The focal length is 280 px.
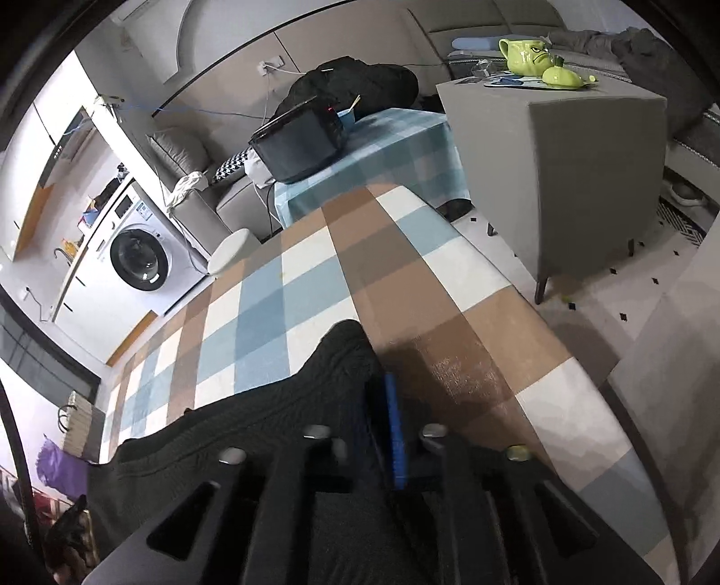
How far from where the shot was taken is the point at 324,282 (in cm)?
26.4

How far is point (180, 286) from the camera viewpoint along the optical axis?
70.46 inches

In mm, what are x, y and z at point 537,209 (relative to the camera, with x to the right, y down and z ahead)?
(293, -183, 404)

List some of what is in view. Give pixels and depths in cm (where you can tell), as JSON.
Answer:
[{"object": "grey side table", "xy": [563, 171], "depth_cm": 33.7}, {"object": "green mug", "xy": [527, 54]}, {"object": "checkered table", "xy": [315, 288], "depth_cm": 26.4}]

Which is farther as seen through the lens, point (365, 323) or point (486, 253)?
point (486, 253)

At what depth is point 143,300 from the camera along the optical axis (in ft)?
5.597

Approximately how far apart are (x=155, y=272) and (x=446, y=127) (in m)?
2.051

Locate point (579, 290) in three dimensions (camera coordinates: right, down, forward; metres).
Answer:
(0.561, -0.061, 0.594)

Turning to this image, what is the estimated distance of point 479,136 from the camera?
472mm

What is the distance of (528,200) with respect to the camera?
16.51 inches

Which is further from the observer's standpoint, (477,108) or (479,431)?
(477,108)

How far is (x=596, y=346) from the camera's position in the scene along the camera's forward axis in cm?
50.2

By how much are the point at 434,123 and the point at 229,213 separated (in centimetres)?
127.9

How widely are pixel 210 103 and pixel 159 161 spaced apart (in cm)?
66.1

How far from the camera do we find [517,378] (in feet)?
0.457

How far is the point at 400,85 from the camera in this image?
1146 mm

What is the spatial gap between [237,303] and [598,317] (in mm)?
777
